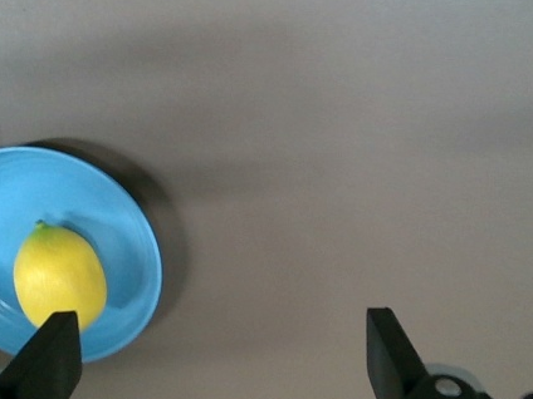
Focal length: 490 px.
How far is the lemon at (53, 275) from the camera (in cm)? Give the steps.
Actual size ≈ 6.7 cm
Edges: (14, 271), (105, 282)
Apparent size = √((105 − 14)² + (282 − 271)²) = 92 px
Distance from the camera = focal length × actual size ÷ apparent size = 490 × 6.7 ÷ 92 = 35.7 cm
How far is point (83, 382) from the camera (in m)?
0.46
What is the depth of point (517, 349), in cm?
41.7
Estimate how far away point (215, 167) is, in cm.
38.7
